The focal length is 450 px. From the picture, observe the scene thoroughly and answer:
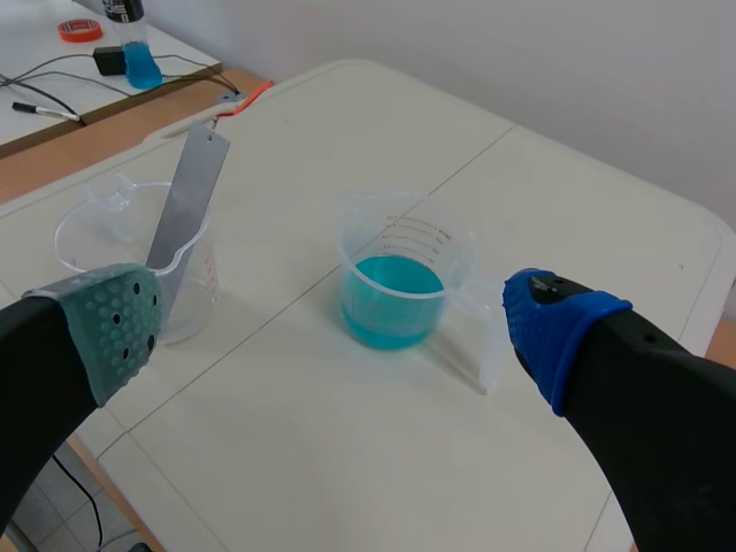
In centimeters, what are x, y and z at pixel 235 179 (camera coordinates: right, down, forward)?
(-14.1, -9.4, 45.4)

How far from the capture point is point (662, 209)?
0.49 m

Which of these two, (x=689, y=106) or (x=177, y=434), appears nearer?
(x=177, y=434)

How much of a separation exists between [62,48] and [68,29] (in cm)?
8.5

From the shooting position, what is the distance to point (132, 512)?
25.5cm

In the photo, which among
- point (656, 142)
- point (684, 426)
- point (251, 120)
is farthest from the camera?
point (656, 142)

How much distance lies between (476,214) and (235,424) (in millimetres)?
300

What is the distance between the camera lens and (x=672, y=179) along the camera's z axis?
0.61 metres

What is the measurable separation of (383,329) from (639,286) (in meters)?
0.26

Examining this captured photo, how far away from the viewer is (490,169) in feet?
1.67

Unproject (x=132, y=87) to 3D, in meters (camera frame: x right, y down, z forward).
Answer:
(-0.510, -0.391, 0.937)

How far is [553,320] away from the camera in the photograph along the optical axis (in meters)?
0.10

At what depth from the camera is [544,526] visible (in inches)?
10.74

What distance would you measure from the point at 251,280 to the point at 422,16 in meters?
0.56

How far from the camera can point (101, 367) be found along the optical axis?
0.09 meters

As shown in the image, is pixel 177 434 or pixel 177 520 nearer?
pixel 177 520

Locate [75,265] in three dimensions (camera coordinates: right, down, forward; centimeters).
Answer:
(-19.2, -0.5, 28.5)

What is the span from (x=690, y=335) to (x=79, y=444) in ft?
1.54

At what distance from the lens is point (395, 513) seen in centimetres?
26.9

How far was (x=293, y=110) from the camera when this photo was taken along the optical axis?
1.786ft

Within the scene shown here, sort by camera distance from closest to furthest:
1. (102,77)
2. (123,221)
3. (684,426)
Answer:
(684,426), (123,221), (102,77)

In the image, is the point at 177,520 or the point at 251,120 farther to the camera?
the point at 251,120
